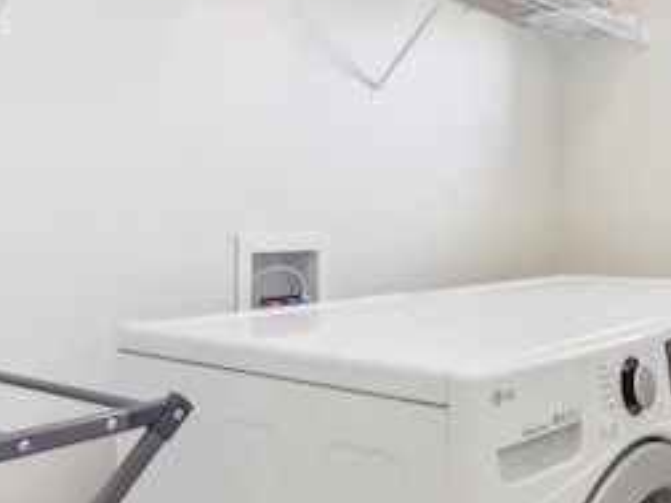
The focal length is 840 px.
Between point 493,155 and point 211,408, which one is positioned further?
point 493,155

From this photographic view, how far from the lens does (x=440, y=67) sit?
2.21m

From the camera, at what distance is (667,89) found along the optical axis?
2417 millimetres

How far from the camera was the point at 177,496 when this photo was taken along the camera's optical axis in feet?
4.20

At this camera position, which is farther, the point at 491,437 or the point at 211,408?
the point at 211,408

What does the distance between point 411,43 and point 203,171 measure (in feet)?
2.01

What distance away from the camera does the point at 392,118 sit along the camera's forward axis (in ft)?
6.81

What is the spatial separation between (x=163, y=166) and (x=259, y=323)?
15.6 inches

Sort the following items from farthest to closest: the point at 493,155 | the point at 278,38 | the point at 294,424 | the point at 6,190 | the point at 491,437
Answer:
the point at 493,155 → the point at 278,38 → the point at 6,190 → the point at 294,424 → the point at 491,437

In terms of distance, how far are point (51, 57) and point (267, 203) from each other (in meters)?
0.51

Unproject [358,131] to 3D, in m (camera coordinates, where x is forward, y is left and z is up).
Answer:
(1.98, -0.06, 0.28)

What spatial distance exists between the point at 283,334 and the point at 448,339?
0.82 ft

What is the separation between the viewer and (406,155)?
2112 millimetres

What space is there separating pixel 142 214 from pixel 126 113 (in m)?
0.18

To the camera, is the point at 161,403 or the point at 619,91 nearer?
the point at 161,403

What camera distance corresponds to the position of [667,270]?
2.43 meters

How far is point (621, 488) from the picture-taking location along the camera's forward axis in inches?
42.0

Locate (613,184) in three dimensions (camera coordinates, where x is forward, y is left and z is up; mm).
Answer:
(2550, -885, 211)

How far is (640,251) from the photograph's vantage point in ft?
8.16

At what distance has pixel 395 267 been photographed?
208 centimetres

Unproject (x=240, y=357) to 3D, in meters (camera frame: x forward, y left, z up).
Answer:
(1.17, 0.12, -0.14)

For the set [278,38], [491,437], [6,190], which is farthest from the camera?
[278,38]

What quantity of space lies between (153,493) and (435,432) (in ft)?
1.85
